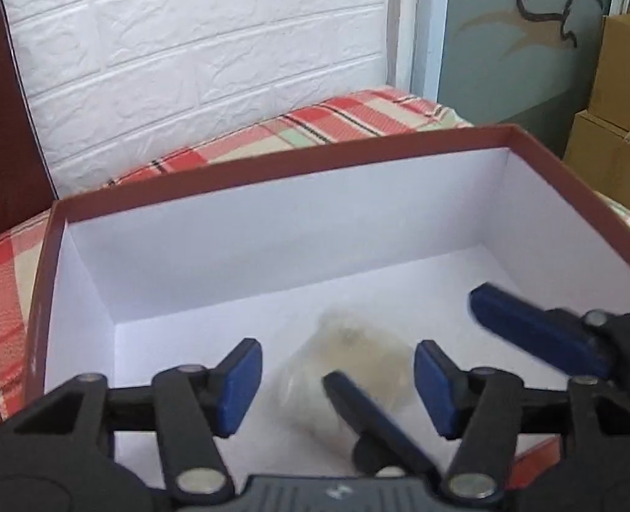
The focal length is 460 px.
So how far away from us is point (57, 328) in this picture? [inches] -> 6.9 inches
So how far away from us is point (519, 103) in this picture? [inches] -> 34.5 inches
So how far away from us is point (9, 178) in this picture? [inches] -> 13.4 inches
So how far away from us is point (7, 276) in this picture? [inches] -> 11.9 inches
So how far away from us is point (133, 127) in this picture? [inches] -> 16.8 inches
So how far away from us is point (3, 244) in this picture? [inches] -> 13.0 inches
